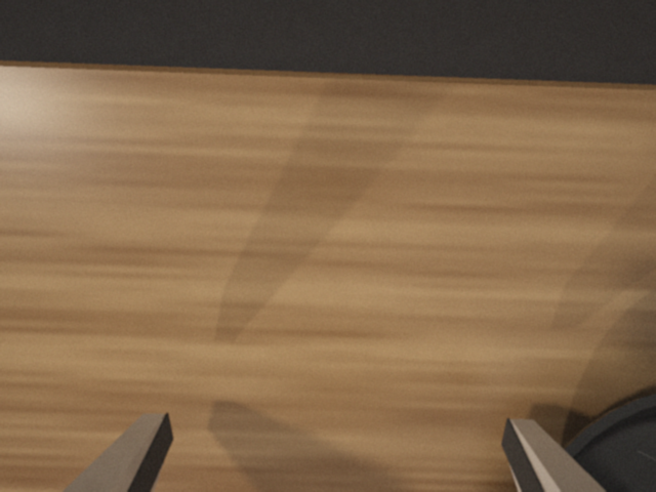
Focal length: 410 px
Compared with the jaws, the surface at 426,434 is off to the right.
With the gripper as reference, the surface at 519,313 sits to the right.
For the TCP to aim directly at the surface at 414,98, the required in-plane correction is 2.0 centimetres to the right and 7.5 centimetres up.
From the wrist cam's viewpoint, getting the tool on the surface at 519,313 means going up.
